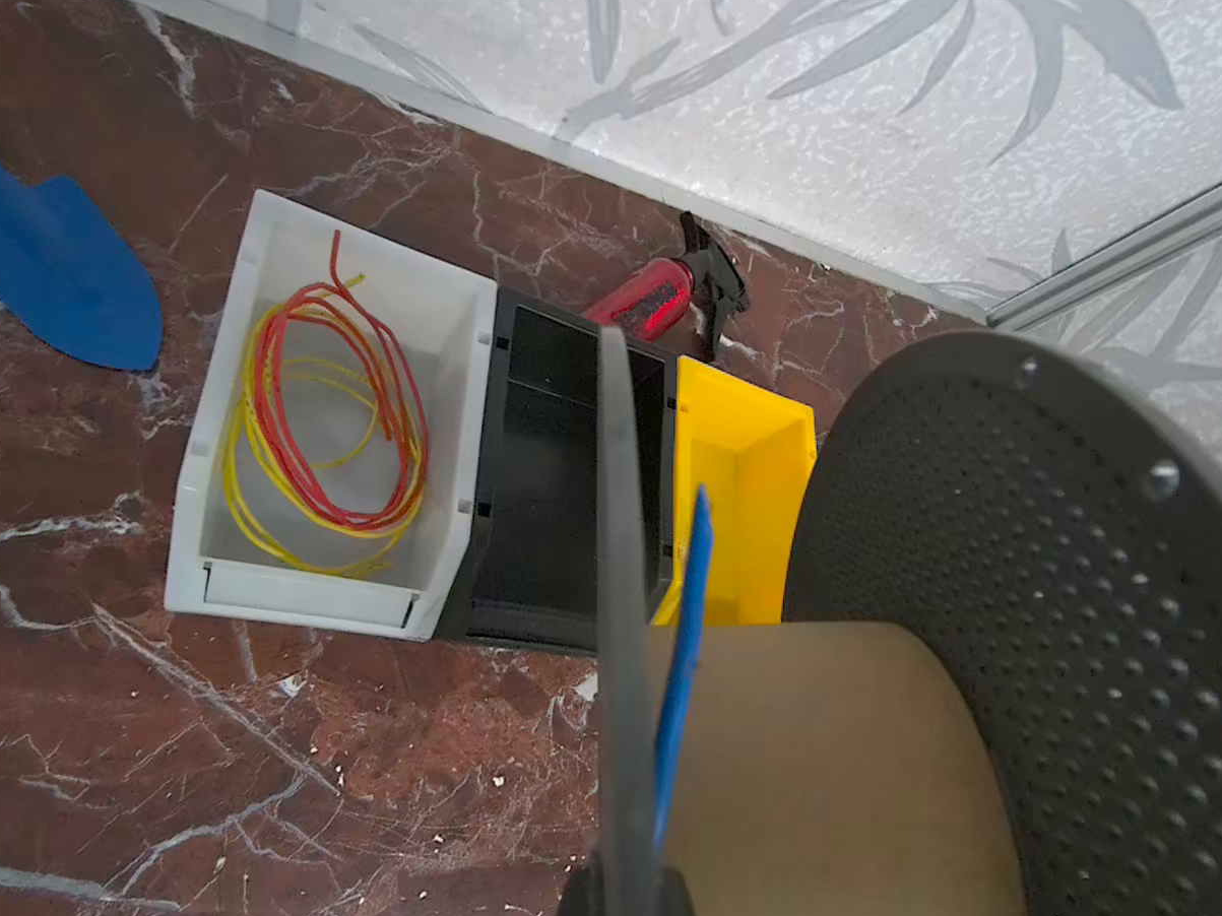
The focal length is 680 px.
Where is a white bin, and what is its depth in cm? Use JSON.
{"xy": [428, 300], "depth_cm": 37.4}
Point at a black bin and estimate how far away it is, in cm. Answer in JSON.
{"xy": [516, 532], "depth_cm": 43.3}
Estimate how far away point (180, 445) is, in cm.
35.0
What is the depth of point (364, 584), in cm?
33.9
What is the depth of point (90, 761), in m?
0.304
